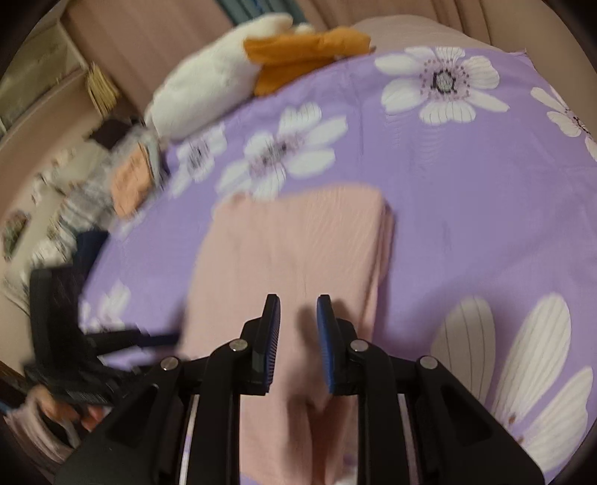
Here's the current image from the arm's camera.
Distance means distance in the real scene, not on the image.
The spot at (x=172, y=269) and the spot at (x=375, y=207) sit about 30 centimeters from each other.
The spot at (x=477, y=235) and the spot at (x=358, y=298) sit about 11 centimeters from each other.
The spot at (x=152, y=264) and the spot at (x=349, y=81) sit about 49 centimeters from each other.
